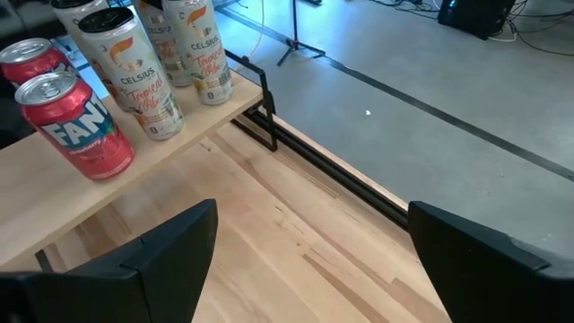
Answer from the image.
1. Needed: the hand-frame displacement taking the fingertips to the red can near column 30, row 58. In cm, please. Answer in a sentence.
In the tool frame, the red can near column 30, row 58 is offset from the fingertips by 30.7 centimeters to the left, 5.0 centimeters up and 24.8 centimeters forward.
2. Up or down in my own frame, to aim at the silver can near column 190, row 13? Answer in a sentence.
Judging by the wrist camera, the tool tip reaches alignment with the silver can near column 190, row 13 by moving up.
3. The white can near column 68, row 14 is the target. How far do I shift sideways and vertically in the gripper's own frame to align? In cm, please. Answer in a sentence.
The in-plane displacement from the gripper axis to the white can near column 68, row 14 amounts to 26.1 centimeters to the left and 9.6 centimeters up.
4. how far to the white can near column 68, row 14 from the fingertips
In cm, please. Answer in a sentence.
Distance from the claw tips to the white can near column 68, row 14 is estimated at 38.1 centimeters.
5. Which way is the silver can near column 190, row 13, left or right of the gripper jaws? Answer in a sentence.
With respect to the fingers, the silver can near column 190, row 13 is located on the left.
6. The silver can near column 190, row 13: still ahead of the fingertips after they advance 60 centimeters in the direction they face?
no
